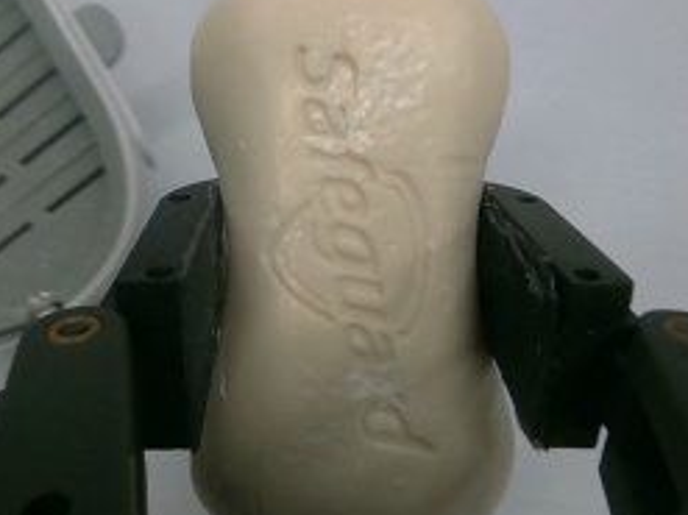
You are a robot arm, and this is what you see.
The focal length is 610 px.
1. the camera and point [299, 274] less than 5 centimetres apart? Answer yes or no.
No.
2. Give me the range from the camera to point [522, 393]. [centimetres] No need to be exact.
9
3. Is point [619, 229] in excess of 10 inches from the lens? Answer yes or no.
No.
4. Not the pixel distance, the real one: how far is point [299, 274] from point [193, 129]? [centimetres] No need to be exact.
13
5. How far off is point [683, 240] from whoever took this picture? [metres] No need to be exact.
0.21
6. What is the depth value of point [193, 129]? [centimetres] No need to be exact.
20
